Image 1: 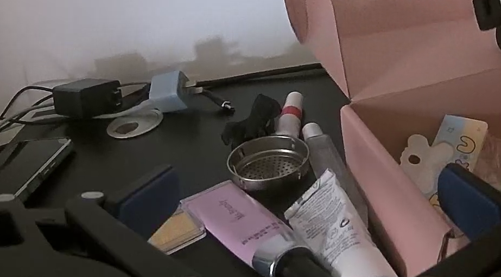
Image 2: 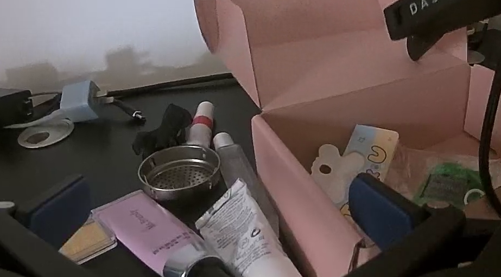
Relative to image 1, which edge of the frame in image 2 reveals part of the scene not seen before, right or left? right
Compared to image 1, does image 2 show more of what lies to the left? no
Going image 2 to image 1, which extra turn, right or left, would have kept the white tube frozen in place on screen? right
